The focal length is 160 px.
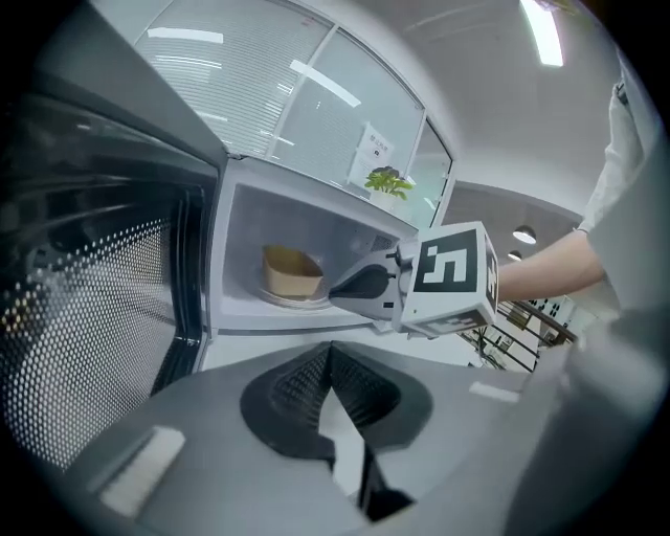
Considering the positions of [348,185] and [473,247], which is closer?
[473,247]

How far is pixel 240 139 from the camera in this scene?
60.7 centimetres

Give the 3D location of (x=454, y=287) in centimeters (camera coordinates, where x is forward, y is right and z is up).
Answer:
(9.5, 8.6, -1.5)

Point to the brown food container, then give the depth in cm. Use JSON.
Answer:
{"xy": [291, 275], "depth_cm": 26.9}

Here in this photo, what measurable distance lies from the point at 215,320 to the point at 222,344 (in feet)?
0.14

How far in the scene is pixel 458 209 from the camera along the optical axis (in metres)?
2.24

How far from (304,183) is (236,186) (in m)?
0.08

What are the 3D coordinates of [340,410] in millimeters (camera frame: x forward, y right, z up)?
(166, 11, -192)

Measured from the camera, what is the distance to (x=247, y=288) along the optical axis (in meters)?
0.27

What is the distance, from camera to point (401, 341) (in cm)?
35.2

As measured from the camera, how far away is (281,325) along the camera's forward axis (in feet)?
0.82

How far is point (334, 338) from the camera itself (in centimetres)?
29.8

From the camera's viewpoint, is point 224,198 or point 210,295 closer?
point 224,198

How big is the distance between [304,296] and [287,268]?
0.423ft

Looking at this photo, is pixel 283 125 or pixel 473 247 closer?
pixel 473 247

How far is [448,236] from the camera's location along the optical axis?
0.12m

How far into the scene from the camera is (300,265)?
0.41 metres

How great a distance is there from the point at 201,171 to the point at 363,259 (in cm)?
20.3
